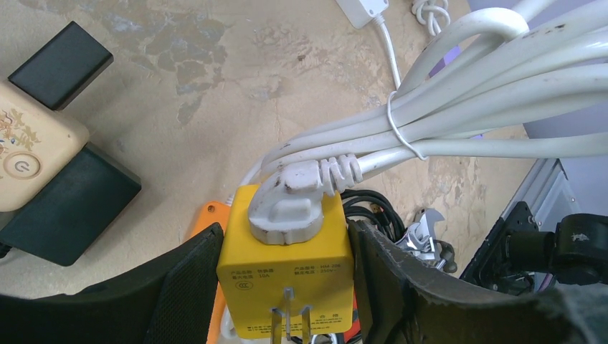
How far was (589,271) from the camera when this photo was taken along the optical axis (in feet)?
1.241

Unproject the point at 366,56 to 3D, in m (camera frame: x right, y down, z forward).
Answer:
(0.078, -0.159, 0.413)

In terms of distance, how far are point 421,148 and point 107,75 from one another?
0.859 ft

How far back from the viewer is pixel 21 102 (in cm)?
15.9

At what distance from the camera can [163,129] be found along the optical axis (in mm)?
270

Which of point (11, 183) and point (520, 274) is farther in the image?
point (520, 274)

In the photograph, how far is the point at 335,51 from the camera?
0.384m

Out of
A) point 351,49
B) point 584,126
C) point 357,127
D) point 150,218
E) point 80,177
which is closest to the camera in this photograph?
point 357,127

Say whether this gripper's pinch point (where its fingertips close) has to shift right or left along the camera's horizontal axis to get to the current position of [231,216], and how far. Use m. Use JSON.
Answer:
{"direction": "left", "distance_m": 0.026}

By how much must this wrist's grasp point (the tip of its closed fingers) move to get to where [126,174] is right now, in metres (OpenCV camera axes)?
(-0.119, -0.024, 0.065)

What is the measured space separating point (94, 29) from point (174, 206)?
0.527 feet

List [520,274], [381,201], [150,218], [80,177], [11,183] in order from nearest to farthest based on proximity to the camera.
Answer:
[11,183] → [80,177] → [150,218] → [381,201] → [520,274]

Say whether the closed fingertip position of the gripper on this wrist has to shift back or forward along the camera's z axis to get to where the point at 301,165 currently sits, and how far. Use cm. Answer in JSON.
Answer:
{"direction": "back", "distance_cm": 3.2}

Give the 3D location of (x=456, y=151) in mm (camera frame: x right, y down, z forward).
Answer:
(54, -8, 112)

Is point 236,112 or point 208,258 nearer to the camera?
point 208,258

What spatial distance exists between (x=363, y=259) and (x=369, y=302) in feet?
0.052

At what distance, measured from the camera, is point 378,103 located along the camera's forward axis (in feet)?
1.350

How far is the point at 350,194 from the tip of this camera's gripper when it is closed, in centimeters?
20.9

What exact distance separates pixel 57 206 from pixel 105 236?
0.177 ft

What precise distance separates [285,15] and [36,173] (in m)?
0.289

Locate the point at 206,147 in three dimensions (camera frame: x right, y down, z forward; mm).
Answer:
(-96, -26, 287)

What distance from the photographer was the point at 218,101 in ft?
0.980

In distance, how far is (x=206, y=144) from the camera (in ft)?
0.944

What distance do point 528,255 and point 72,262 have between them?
0.545 metres

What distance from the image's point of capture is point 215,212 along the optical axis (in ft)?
0.894

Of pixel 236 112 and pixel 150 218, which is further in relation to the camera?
pixel 236 112

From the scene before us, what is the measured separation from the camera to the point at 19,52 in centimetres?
22.6
